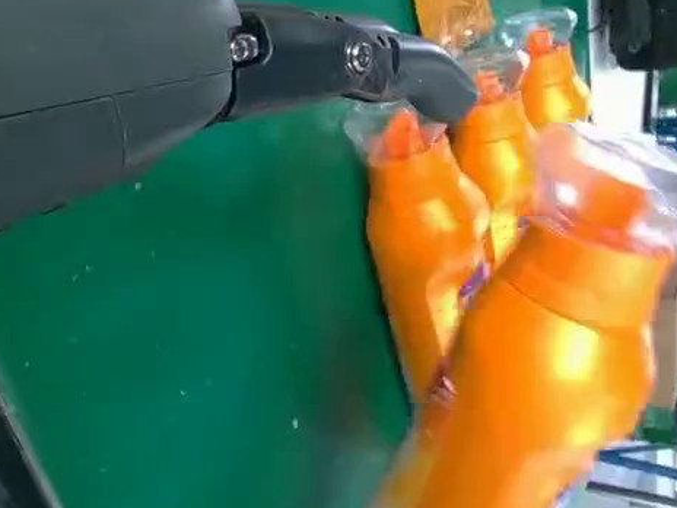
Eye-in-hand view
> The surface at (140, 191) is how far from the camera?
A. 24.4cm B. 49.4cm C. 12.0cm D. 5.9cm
A
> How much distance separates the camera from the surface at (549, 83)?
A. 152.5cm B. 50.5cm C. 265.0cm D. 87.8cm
B
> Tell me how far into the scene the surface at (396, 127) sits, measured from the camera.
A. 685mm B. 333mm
B
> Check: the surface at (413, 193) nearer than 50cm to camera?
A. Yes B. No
A
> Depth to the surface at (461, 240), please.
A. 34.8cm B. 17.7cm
A
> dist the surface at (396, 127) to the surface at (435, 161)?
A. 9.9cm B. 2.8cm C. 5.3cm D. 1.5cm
B
